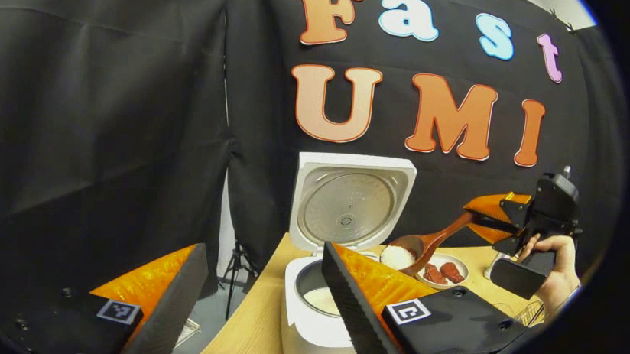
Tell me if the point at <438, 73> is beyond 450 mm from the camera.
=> Yes.
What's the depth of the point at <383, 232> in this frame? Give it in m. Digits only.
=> 0.536
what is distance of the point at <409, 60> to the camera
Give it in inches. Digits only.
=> 29.9
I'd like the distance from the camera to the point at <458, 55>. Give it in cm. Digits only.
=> 71.3
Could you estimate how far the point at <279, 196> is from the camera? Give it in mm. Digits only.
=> 1062
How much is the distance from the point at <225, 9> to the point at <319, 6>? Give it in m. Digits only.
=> 0.418
